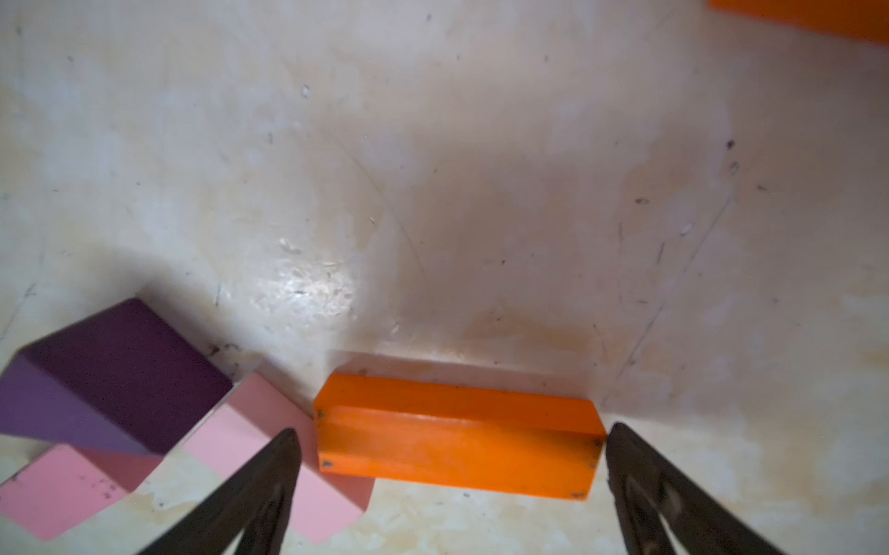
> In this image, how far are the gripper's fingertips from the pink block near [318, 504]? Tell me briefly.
Distance is 5.4 cm.
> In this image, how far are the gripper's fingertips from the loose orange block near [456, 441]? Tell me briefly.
Distance is 0.4 cm.
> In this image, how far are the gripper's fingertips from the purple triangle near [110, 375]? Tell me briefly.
Distance is 9.8 cm.
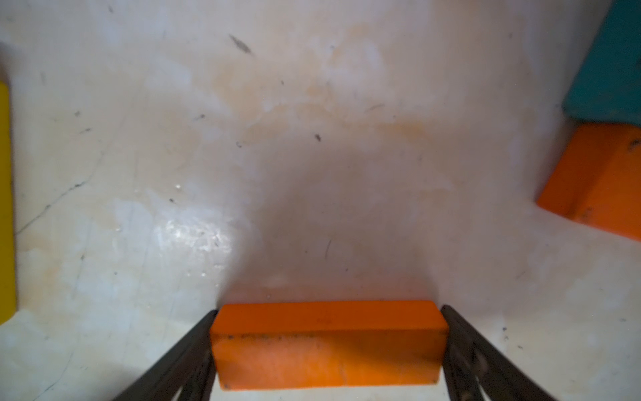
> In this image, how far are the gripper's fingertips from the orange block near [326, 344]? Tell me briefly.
Distance is 1.3 cm.
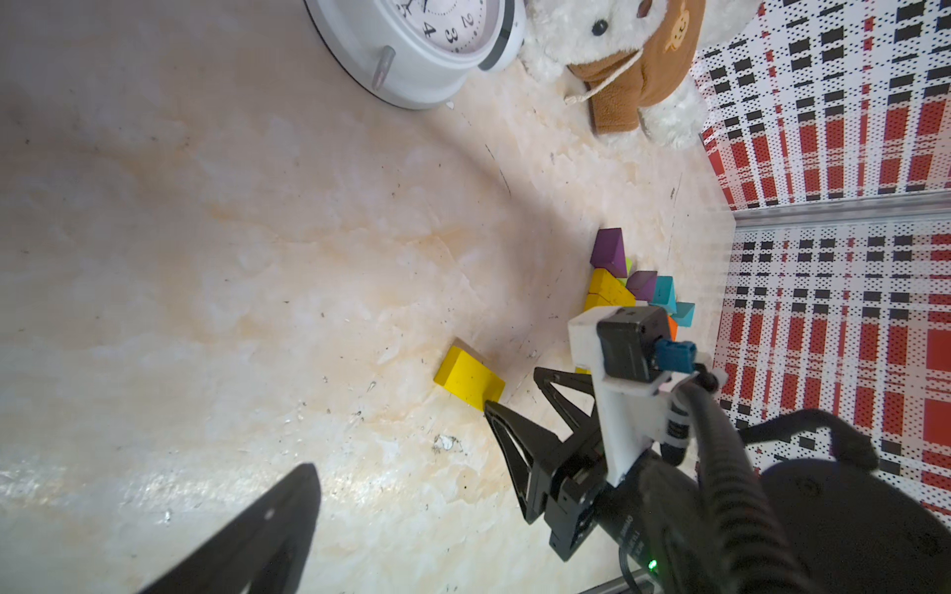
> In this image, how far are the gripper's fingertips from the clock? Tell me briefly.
Distance is 20.3 cm.
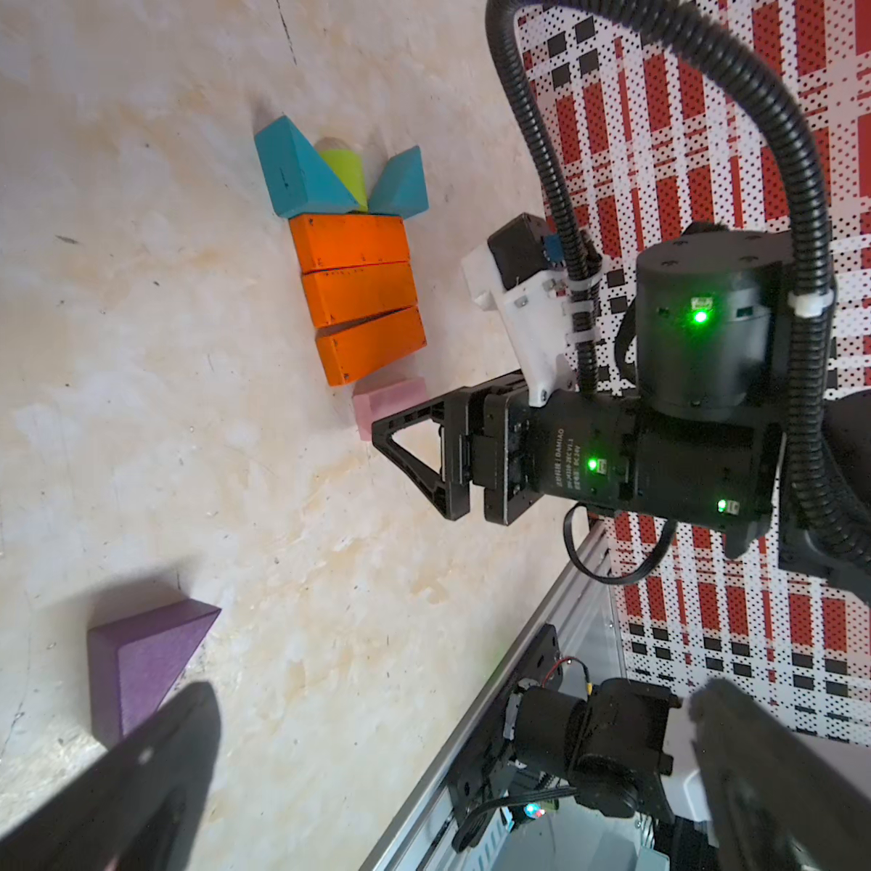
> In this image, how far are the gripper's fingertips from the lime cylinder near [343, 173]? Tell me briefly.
Distance is 28.8 cm.
